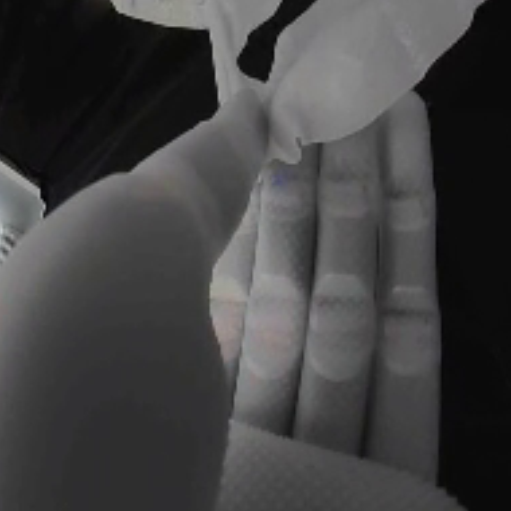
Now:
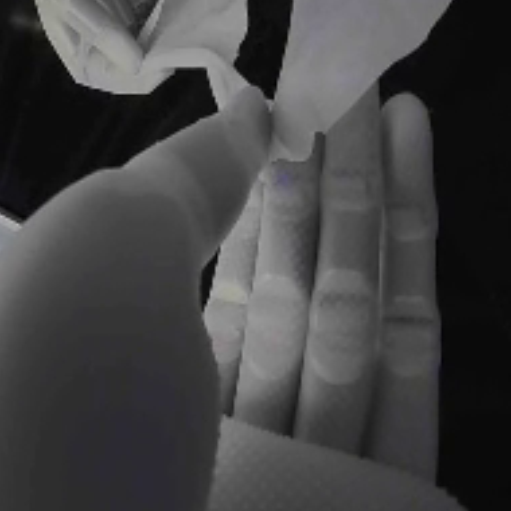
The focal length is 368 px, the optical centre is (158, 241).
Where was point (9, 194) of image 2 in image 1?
[1, 135]
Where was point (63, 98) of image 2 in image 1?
[69, 42]
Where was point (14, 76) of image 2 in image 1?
[19, 14]
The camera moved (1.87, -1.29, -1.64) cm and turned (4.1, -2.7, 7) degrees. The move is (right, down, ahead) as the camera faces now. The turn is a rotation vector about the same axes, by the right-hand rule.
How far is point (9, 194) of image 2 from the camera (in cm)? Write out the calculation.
Same point in image 1: (1, 135)
Lens distortion: too large to triangulate
Estimated depth: about 154.4 cm
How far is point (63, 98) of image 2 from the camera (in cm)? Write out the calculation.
Same point in image 1: (69, 42)
Lens distortion: too large to triangulate
Estimated depth: about 126.2 cm
